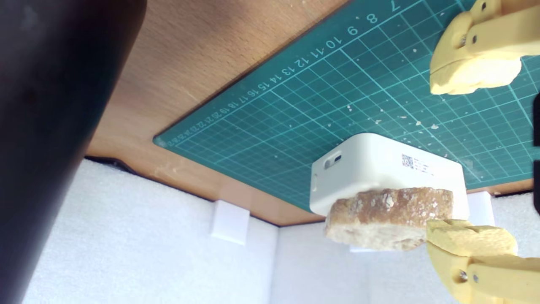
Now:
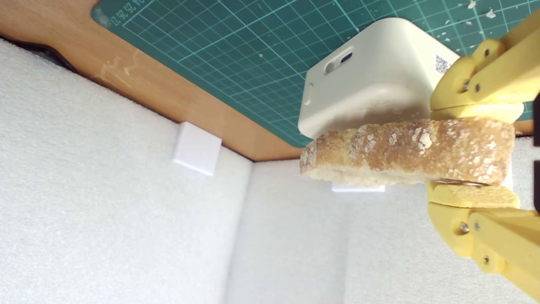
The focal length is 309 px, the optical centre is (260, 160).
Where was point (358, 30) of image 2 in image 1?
[343, 140]
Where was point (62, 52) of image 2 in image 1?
[126, 161]
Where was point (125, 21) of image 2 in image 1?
[177, 143]
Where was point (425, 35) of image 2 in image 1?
[391, 141]
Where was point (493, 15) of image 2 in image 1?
[436, 127]
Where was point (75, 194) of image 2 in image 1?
[137, 273]
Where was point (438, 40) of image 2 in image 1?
[403, 142]
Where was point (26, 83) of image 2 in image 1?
[100, 188]
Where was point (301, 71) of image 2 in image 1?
[307, 163]
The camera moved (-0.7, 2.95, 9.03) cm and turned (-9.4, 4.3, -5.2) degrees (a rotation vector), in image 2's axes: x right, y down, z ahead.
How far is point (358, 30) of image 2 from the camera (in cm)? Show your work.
In image 1: (343, 140)
Lens distortion: small
Without the rotation = (343, 140) rotated by (9.4, -4.3, 5.2) degrees = (324, 96)
Shift in y = 96 - 30 = 66 px
Pixels from centre = 96 - 160 = -64 px
Depth = (focal length * move down - pixels from centre * move ahead) / shift = (309 * 2.95 - (-64) * 9.03) / 66 = (911.55 - (-577.92)) / 66 = 1489.47 / 66 = 22.6 cm
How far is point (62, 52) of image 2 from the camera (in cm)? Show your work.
In image 1: (126, 161)
Lens distortion: small
Without the rotation = (126, 161) rotated by (9.4, -4.3, 5.2) degrees = (98, 95)
Shift in y = 95 - 52 = 43 px
Pixels from centre = 95 - 160 = -65 px
Depth = (focal length * move down - pixels from centre * move ahead) / shift = (309 * 2.95 - (-65) * 9.03) / 43 = (911.55 - (-586.95)) / 43 = 1498.5 / 43 = 34.8 cm
